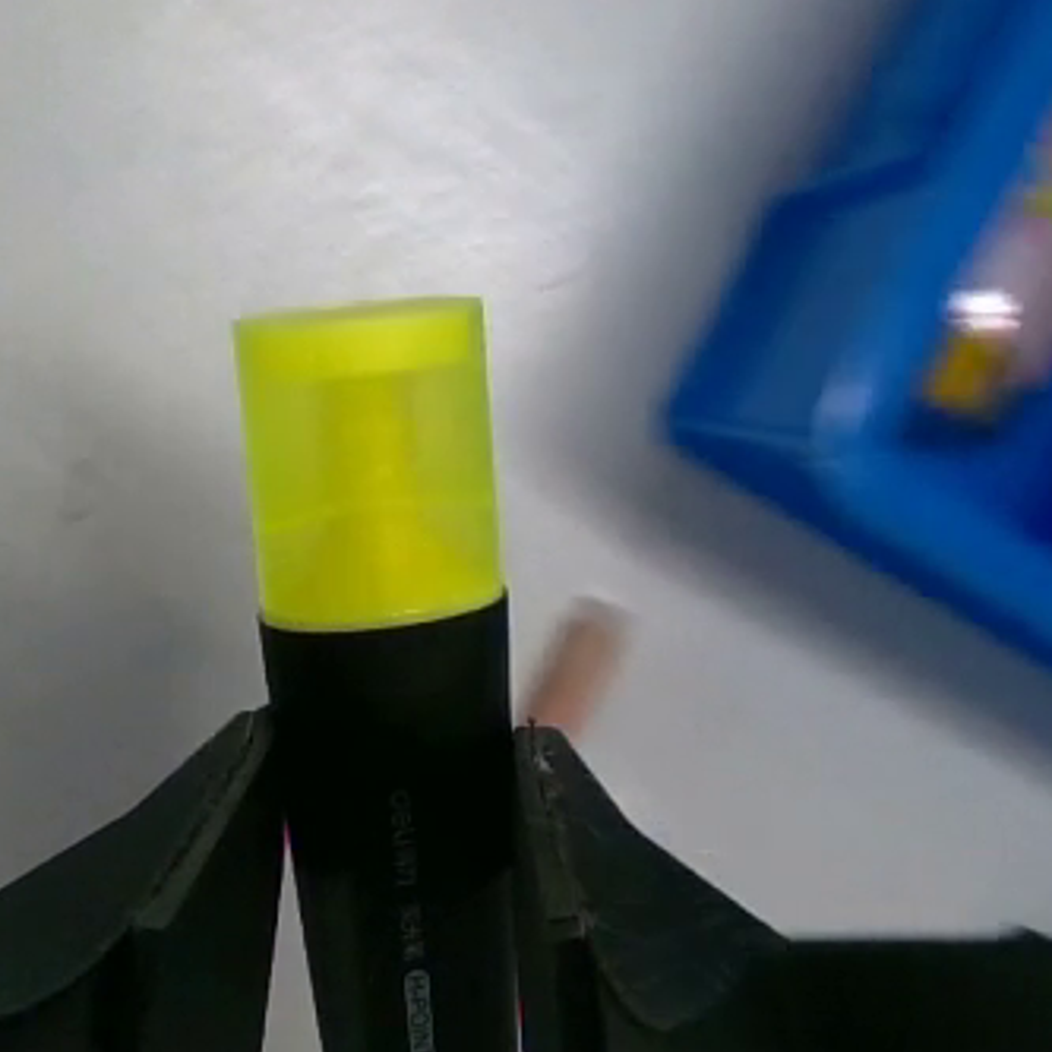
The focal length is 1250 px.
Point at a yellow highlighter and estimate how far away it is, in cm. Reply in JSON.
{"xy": [377, 472], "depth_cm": 12.3}
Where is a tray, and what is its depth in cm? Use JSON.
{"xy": [1037, 614], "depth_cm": 19.7}
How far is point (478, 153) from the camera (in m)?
0.241
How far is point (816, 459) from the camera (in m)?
0.188
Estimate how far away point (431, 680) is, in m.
0.130
